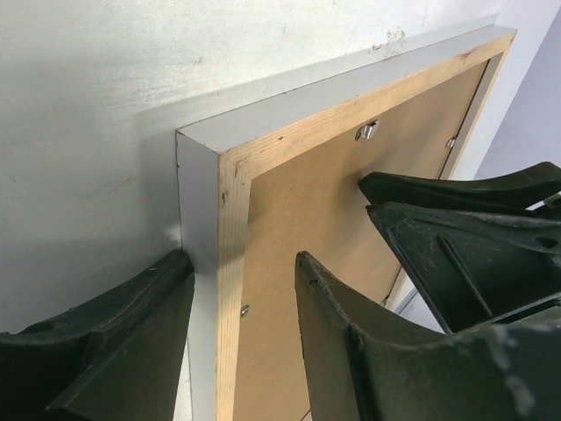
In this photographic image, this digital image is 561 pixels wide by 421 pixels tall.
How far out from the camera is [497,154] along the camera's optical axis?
720 millimetres

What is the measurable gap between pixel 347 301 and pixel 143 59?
8.1 cm

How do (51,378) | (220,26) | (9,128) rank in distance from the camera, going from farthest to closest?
1. (220,26)
2. (9,128)
3. (51,378)

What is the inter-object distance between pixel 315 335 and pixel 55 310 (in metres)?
0.080

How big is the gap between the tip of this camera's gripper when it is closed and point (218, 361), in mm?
61

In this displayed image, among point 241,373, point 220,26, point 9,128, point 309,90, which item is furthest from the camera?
point 241,373

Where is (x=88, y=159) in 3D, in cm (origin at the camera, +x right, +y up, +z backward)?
(-5.1, 1.4, -9.7)

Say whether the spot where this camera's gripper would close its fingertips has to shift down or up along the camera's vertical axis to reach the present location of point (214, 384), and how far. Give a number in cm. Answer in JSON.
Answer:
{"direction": "down", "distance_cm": 6.9}

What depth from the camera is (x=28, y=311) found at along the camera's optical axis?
10.4 cm

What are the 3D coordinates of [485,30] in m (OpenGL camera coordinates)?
(0.160, 0.141, -0.308)

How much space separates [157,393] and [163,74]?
87 mm

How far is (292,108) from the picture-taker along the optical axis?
14.3 cm

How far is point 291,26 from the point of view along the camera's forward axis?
13.7 cm

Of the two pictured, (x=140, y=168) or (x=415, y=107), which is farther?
(x=415, y=107)

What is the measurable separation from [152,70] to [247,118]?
3.8 cm

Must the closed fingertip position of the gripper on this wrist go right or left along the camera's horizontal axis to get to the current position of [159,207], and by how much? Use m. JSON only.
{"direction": "left", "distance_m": 0.025}

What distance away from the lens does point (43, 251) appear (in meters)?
0.099

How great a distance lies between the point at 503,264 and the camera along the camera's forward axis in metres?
0.202

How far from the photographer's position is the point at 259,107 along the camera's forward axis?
0.453 ft

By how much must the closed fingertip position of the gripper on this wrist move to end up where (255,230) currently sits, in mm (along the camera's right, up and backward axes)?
(5, 10, -15)

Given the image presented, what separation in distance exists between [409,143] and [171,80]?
0.704 ft

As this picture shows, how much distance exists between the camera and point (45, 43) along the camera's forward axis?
0.254ft

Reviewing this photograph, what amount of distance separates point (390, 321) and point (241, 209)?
6.7cm

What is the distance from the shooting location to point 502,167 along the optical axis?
28.45 inches

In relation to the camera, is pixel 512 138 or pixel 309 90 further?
pixel 512 138

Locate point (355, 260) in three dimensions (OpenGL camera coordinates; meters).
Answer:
(0.060, -0.040, -0.311)

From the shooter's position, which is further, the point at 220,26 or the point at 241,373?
the point at 241,373
